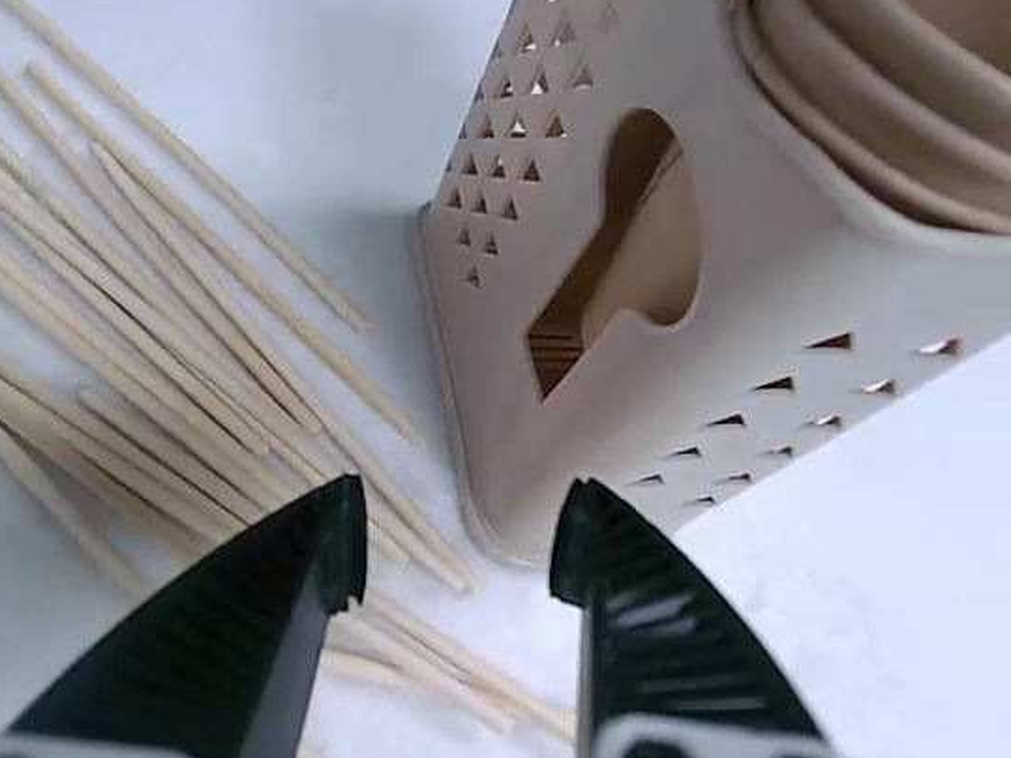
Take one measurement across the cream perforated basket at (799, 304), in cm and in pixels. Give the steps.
Real size ≈ 13.3 cm
Opposite edges: (512, 6), (785, 462)
Apparent size = √((785 − 512)² + (462 − 6)²) = 531 px
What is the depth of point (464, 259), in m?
0.257
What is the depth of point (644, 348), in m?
0.174
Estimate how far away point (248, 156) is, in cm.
30.3
